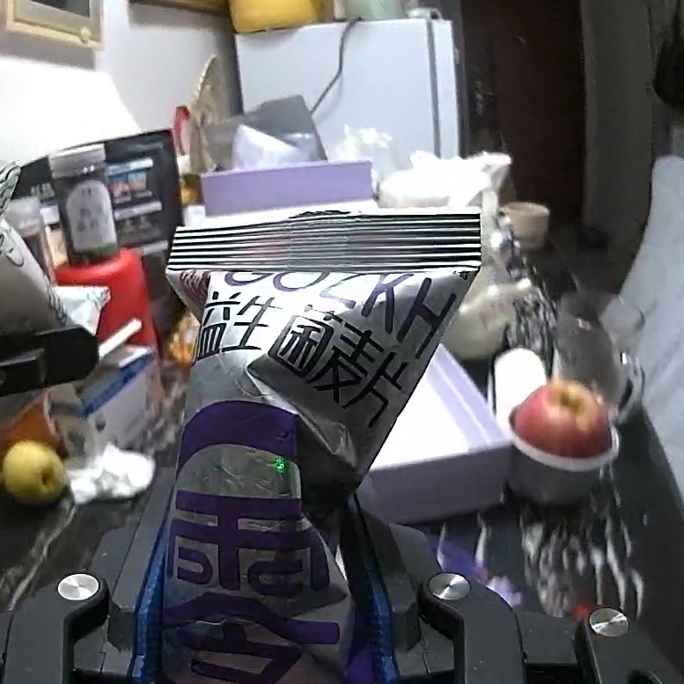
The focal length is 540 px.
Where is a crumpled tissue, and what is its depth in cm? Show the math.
Pixel: (112, 473)
Opposite edges: (108, 443), (114, 500)
Apparent span = √((114 - 108)² + (500 - 443)²) = 57 px
True span ≈ 4.9 cm
Depth = focal length · true span / apparent span = 540 · 4.9 / 57 = 46.4 cm
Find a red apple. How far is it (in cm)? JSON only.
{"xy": [560, 411], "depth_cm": 35.0}
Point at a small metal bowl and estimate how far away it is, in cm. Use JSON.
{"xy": [555, 482], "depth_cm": 34.8}
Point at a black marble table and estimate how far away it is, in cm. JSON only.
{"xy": [582, 547], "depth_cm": 32.9}
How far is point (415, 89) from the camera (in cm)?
110.2
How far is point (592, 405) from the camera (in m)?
0.351
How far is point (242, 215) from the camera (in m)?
0.697
